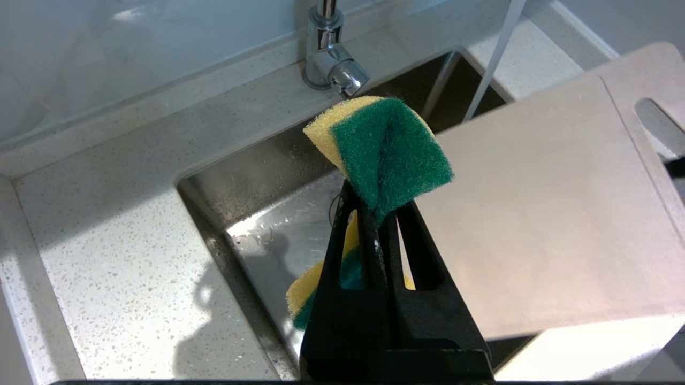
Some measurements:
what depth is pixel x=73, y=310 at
Approximately 341 millimeters.
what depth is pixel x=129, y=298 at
Approximately 356 millimeters.
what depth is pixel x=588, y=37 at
Approximately 575 millimeters.
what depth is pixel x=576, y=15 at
Approximately 583 millimeters.
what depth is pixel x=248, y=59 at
Approximately 500 millimeters.
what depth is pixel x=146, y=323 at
Approximately 347 millimeters.
